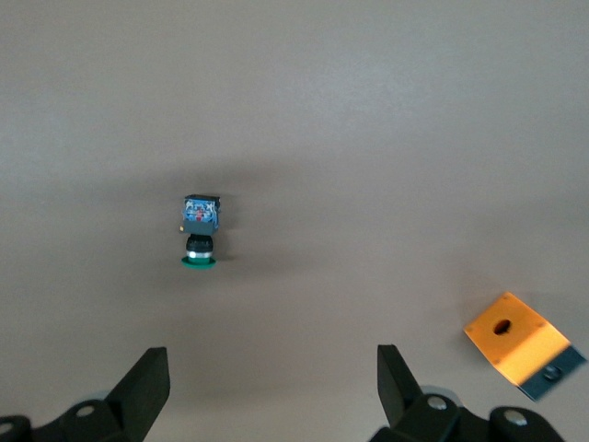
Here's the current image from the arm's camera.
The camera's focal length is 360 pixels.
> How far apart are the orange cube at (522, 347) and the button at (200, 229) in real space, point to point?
0.355 metres
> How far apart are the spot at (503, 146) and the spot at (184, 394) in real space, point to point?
0.488 metres
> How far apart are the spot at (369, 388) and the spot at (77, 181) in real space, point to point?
0.432 metres
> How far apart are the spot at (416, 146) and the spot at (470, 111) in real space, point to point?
0.066 metres
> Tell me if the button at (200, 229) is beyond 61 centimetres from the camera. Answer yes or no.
no
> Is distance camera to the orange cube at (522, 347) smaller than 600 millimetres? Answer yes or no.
yes
